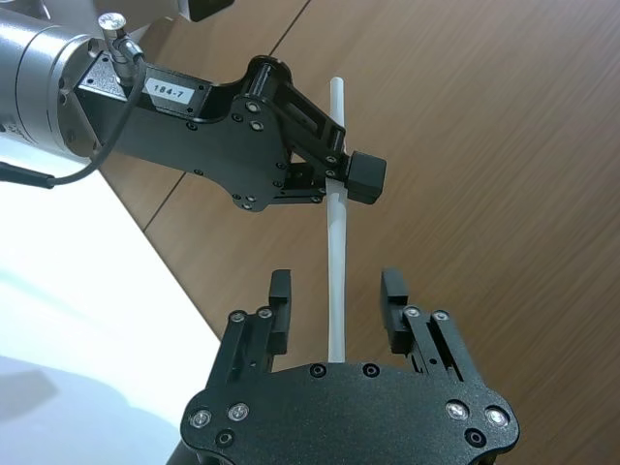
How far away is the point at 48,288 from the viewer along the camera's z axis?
438 millimetres

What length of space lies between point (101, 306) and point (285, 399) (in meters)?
0.452

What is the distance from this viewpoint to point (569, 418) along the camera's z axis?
0.450 m

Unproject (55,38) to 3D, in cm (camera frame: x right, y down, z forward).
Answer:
(-11.7, -8.9, 17.3)

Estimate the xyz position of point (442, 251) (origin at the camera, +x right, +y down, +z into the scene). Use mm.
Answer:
(191, 28, 556)

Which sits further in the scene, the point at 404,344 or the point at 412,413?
the point at 404,344

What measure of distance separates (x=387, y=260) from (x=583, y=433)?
1.046ft

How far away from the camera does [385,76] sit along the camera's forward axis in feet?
2.335

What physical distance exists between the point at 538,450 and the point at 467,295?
0.198 metres

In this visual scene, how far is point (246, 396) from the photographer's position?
0.109 meters

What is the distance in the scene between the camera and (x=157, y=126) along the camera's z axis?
18.6 cm

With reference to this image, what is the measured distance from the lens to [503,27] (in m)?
0.600

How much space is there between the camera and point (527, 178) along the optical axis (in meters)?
0.526

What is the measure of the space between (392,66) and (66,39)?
2.087ft

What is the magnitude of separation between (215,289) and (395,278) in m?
0.517

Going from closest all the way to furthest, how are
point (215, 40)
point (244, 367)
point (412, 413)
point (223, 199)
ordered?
1. point (412, 413)
2. point (244, 367)
3. point (223, 199)
4. point (215, 40)

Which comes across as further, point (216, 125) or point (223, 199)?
point (223, 199)

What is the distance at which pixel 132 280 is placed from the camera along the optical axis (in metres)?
0.586

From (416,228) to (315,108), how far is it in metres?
0.437

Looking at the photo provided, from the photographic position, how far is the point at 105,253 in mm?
606

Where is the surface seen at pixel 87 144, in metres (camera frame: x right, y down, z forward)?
(-0.120, -0.047, 0.202)

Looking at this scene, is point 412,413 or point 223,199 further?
point 223,199

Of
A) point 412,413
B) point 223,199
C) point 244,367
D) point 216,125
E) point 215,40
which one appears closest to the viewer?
point 412,413
